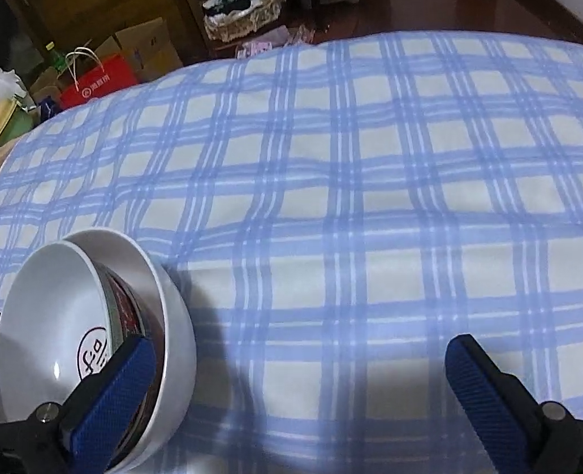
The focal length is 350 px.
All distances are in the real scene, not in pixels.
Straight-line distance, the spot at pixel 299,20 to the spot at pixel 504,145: 47.0 inches.
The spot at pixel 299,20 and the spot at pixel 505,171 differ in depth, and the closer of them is the spot at pixel 505,171.
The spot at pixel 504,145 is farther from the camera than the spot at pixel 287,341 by 1.4 inches.
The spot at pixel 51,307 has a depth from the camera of 6.6 inches.
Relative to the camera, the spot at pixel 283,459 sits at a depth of 5.6 inches.
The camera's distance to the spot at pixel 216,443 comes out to 6.1 inches.
